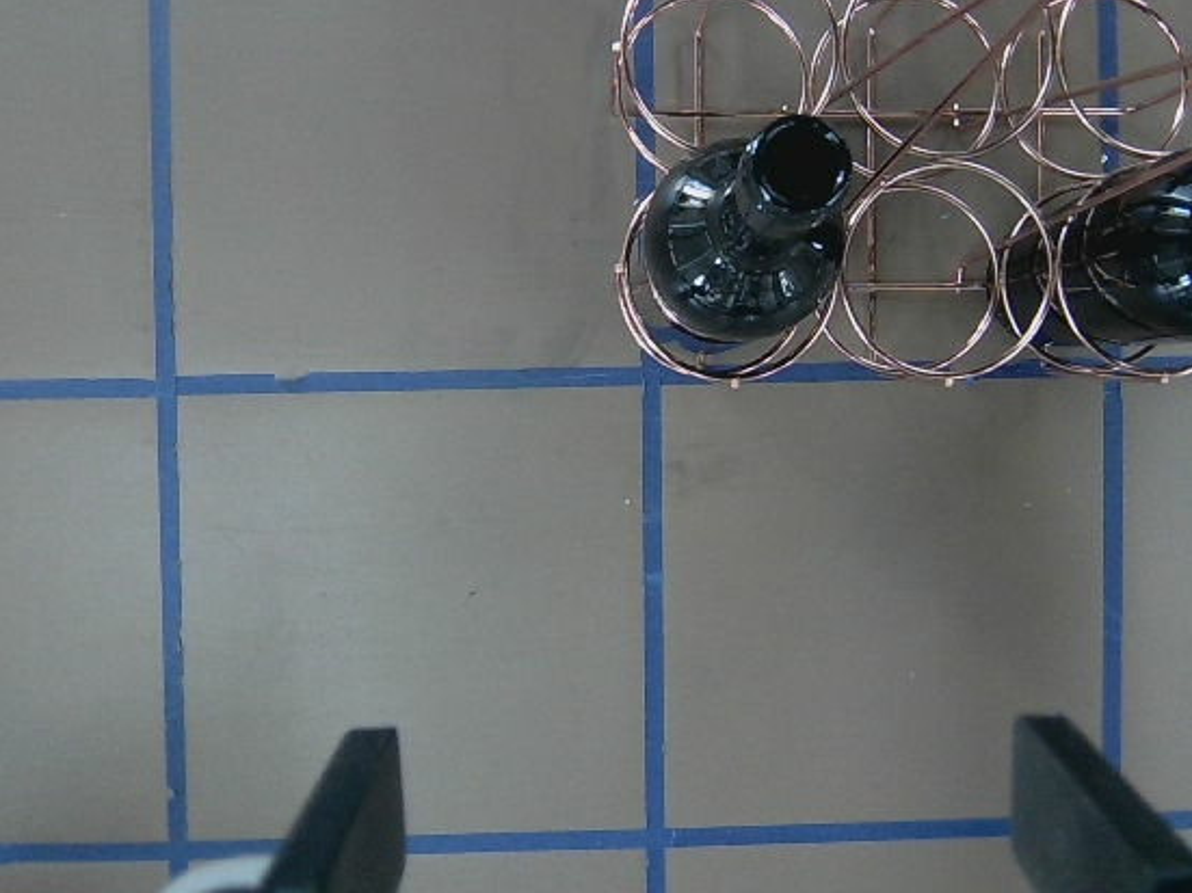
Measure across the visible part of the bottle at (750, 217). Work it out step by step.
Physical size ≈ 6.8 cm
Endpoints: (721, 141), (792, 324)
Apparent size = √((792 - 721)² + (324 - 141)²) = 196 px
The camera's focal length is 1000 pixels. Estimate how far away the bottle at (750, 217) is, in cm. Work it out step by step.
Depth = focal length × physical size / apparent size = 1000 × 6.8 / 196 = 34.7 cm
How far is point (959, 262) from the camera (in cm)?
51.1
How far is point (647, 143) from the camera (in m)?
0.506
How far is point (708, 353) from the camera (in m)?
0.485
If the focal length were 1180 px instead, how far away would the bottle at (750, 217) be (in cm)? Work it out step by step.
Depth = focal length × physical size / apparent size = 1180 × 6.8 / 196 = 40.9 cm
